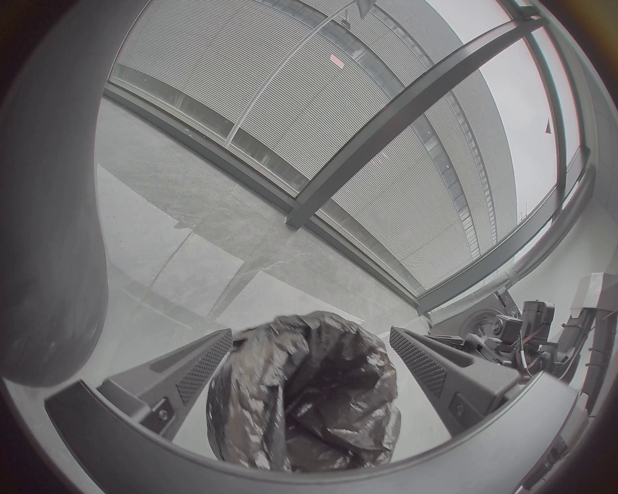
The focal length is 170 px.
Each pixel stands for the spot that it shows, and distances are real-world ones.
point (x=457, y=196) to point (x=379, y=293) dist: 73.6 cm
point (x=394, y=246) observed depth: 96.4 cm
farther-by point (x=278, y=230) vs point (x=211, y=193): 14.5 cm
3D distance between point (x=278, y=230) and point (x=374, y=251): 63.2 cm
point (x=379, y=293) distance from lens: 97.5 cm
